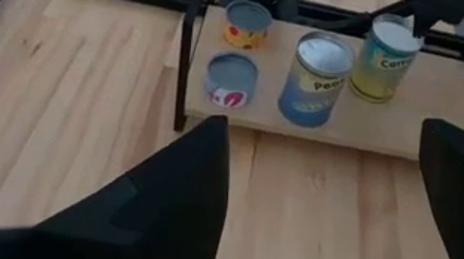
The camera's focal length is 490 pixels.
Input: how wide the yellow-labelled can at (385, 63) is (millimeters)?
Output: 59 millimeters
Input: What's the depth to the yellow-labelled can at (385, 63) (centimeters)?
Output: Estimated at 60.2 centimeters.
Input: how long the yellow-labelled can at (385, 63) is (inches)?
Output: It comes to about 4.5 inches.
